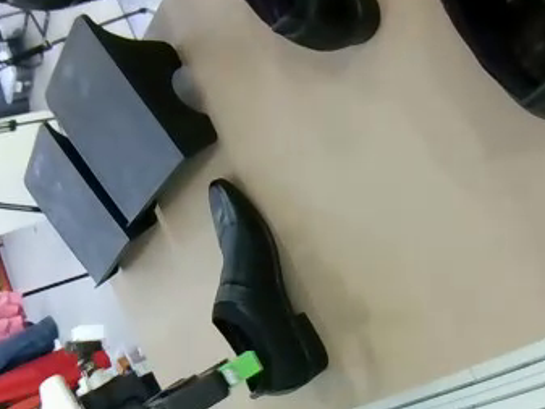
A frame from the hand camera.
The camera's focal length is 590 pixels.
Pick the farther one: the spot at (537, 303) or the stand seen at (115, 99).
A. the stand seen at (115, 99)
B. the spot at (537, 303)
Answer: A
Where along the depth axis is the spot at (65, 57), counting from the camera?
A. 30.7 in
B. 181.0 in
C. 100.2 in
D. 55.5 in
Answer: A
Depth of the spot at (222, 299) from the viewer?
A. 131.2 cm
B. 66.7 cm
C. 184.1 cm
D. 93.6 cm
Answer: B
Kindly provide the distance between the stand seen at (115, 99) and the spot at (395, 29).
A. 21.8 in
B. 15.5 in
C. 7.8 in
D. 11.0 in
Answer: B
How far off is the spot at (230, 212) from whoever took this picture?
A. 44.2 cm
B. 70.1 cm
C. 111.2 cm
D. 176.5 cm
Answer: B
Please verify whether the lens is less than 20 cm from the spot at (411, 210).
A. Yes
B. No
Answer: B
